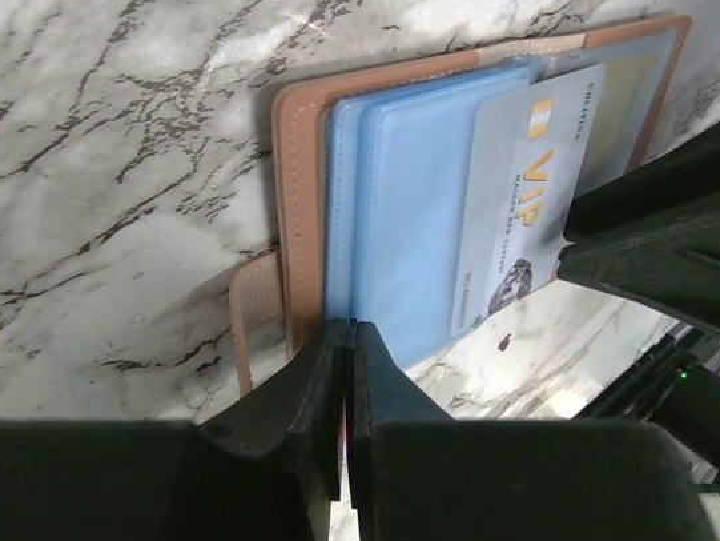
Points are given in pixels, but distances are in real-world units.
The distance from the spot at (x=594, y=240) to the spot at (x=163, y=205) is 5 inches.
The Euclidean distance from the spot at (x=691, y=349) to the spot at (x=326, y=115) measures 17 inches.
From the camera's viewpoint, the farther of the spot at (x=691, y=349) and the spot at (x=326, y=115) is the spot at (x=691, y=349).
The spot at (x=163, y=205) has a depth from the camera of 4 inches.
